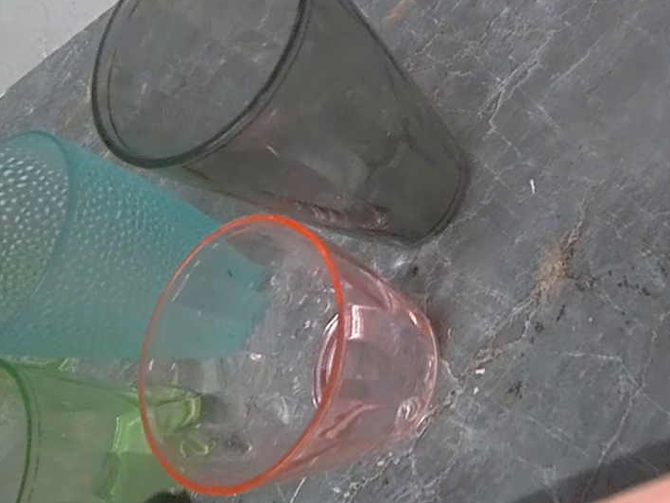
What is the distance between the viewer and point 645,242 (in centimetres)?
23.9

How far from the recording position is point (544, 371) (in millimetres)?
255

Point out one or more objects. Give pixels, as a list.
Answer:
- smoky glass [267, 86]

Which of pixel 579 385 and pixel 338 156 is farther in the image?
pixel 579 385

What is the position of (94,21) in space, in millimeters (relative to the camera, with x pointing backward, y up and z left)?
(-511, 161, 167)

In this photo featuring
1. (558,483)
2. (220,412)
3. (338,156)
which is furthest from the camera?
(220,412)

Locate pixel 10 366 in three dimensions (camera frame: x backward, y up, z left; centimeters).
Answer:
(-29.6, -3.8, 11.8)

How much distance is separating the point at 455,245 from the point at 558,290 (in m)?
0.05

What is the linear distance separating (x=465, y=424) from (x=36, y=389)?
0.17m

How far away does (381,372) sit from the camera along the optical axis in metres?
0.23

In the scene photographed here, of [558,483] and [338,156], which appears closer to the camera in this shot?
[338,156]

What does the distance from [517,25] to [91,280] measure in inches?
8.31

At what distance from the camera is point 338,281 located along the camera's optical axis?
21.3cm

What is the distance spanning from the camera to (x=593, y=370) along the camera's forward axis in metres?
0.24

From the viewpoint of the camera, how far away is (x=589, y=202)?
0.847 ft

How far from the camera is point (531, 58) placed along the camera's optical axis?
0.29 metres

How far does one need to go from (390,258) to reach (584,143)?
0.11 metres

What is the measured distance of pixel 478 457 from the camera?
0.869ft
